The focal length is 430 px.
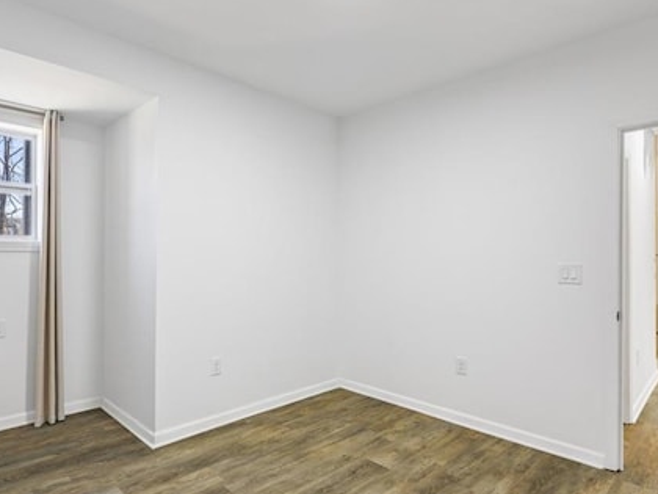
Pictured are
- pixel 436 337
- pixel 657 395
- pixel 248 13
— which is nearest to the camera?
pixel 248 13

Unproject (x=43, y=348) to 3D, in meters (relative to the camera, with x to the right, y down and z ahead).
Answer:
(-2.15, 0.76, 3.03)

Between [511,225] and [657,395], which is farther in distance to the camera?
[657,395]

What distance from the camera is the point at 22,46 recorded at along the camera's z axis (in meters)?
2.25

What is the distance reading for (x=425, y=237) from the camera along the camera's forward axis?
3617mm

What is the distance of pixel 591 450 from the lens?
2.78 meters

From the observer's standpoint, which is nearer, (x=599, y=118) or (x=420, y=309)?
(x=599, y=118)

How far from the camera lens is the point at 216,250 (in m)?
3.22

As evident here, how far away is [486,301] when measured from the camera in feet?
10.7

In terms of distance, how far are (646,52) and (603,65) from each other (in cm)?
20

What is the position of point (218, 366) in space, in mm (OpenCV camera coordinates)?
(-861, 917, 3222)

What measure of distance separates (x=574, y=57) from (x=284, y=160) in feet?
7.21

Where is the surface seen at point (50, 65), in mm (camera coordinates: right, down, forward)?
(-1630, -1061, 2377)

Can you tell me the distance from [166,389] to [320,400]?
4.79ft

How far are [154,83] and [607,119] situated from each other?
9.52ft

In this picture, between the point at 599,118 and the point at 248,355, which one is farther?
the point at 248,355

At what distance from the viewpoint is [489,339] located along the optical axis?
324cm

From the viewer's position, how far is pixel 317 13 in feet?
8.08

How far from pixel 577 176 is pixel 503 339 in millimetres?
1197

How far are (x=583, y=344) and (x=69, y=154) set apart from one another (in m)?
3.97

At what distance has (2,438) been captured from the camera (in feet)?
9.17

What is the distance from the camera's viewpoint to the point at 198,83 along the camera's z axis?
10.2 ft

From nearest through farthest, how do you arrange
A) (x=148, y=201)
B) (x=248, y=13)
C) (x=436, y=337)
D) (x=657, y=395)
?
(x=248, y=13), (x=148, y=201), (x=436, y=337), (x=657, y=395)
